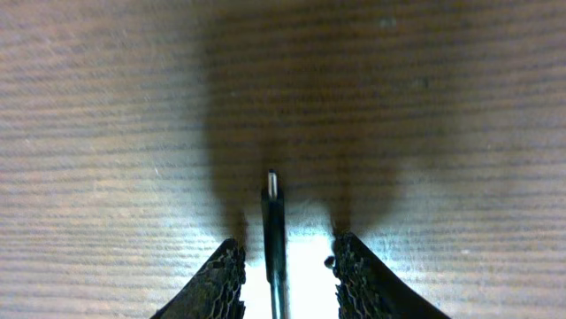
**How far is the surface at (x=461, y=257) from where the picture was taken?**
About 94 mm

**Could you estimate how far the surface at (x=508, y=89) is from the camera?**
About 76 mm

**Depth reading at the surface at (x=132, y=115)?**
About 88 mm

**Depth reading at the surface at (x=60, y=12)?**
About 79 mm

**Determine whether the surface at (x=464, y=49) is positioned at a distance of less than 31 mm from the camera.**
No

